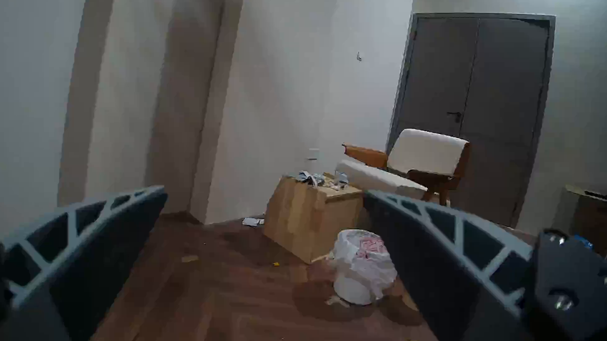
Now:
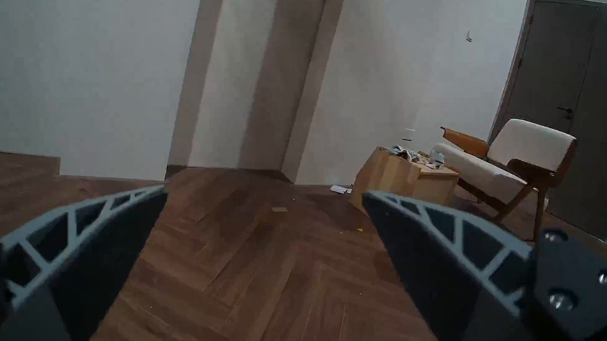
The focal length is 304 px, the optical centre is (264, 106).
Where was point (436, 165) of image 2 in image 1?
[341, 186]
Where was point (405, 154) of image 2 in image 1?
[310, 180]
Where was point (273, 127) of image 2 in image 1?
[176, 167]
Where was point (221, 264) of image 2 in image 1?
[128, 338]
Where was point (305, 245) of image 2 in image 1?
[220, 295]
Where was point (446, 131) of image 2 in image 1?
[347, 148]
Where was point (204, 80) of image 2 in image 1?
[91, 125]
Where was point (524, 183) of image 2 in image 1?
[425, 189]
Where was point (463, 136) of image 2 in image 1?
[364, 150]
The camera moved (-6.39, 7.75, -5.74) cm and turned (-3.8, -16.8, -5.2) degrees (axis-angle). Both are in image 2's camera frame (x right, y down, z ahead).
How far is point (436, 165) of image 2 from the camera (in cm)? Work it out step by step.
Match in image 1: (341, 186)
Lens distortion: too large to triangulate
Estimated depth ≈ 159.2 cm
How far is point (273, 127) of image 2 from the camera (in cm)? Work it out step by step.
Match in image 1: (176, 167)
Lens distortion: small
With the camera's turn undone = (176, 167) rotated by (3.8, 16.8, 5.2) degrees = (264, 140)
Disparity in y = 140 − 127 = 13 px
Pixels from centre = 140 − 106 = 34 px
Depth = (focal length × move down − pixels from centre × move ahead) / disparity = (304 × 7.75 − 34 × (-5.74)) / 13 = (2356 − (-195.16)) / 13 = 2551.16 / 13 = 196.2 cm
